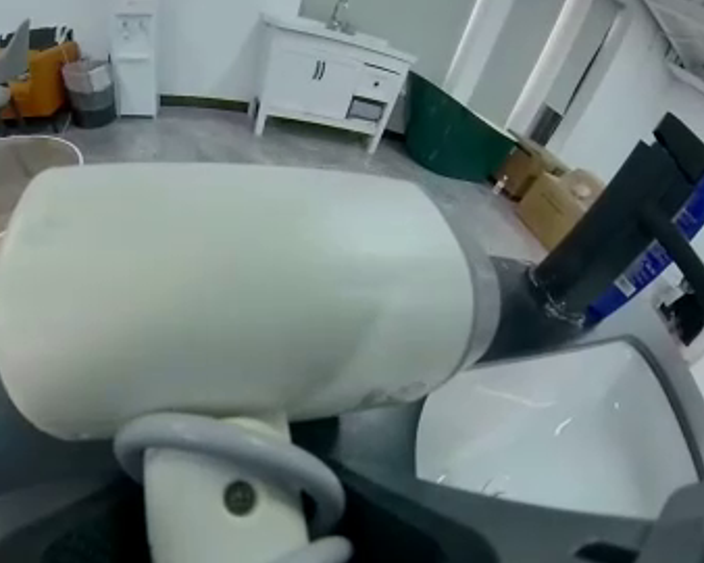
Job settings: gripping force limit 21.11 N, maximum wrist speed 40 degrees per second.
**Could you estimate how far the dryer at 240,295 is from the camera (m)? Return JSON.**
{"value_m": 0.04}

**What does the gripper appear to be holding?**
A white hair dryer

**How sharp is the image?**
The image is somewhat soft and blurry, with little fine detail.

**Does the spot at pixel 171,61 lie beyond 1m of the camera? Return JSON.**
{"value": true}

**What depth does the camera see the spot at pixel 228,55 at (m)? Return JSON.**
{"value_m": 1.93}

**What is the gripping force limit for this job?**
The gripping force limit is 21.11 N.

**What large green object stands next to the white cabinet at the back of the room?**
A dark green bathtub stands to the right of the white cabinet.

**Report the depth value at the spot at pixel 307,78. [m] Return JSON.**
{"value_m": 1.90}

